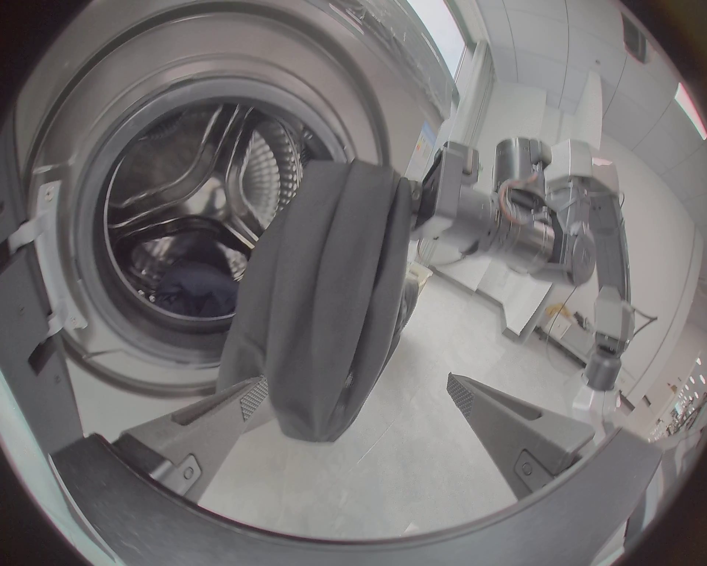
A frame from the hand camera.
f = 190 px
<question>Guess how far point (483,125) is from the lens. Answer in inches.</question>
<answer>About 59.1 in</answer>
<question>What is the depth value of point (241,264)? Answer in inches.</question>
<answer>About 18.5 in</answer>
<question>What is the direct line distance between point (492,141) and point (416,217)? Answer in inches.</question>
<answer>About 98.7 in</answer>
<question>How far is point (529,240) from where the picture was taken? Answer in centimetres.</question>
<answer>About 12.7 cm</answer>
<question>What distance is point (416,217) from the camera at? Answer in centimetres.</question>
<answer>About 14.9 cm</answer>
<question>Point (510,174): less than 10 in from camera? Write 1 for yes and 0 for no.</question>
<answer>1</answer>
